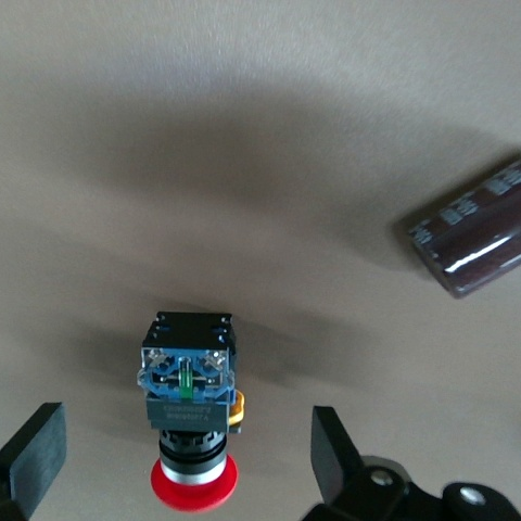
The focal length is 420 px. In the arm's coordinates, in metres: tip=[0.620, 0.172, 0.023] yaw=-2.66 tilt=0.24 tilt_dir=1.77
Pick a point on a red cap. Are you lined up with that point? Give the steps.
Red cap: pixel (185, 498)
Spot straight below the gripper: (192, 415)
Offset right in the image ~ -0.004 m
Offset up in the image ~ -0.042 m
Image right, in the arm's axes = (cos(yaw), sin(yaw)) = (cos(-2.66), sin(-2.66)) = (-0.886, -0.463)
Image up, in the arm's axes = (-sin(yaw), cos(yaw)) = (0.463, -0.886)
Move = offset right * image right + offset up * image up = -0.004 * (-0.886, -0.463) + (-0.042) * (0.463, -0.886) = (-0.016, 0.039) m
Target = tip + move = (0.620, 0.172) + (-0.016, 0.039) = (0.604, 0.211) m
Distance to move = sqrt((-0.016)**2 + 0.039**2) = 0.042 m
Lined up (within 0.02 m)? 0.042 >= 0.02, so no
